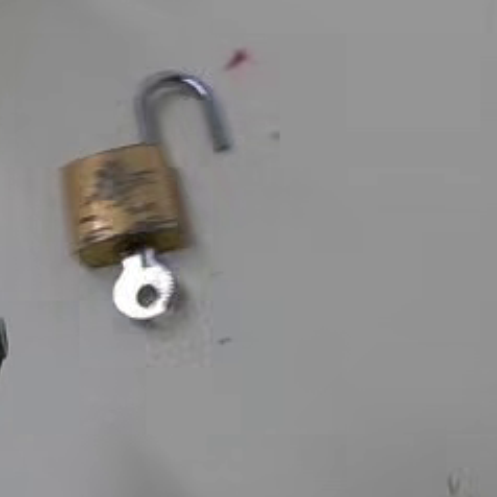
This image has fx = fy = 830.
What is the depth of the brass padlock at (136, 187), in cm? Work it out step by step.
Physical size ≈ 2.8 cm
Opposite edges: (69, 163), (183, 205)
Size in the image = √((183 - 69)² + (205 - 163)²) = 121 px
Distance from the camera = focal length × physical size / size in the image = 830 × 2.8 / 121 = 19.2 cm
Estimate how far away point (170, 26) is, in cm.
21.9
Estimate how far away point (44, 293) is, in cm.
18.3
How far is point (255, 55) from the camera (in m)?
0.212
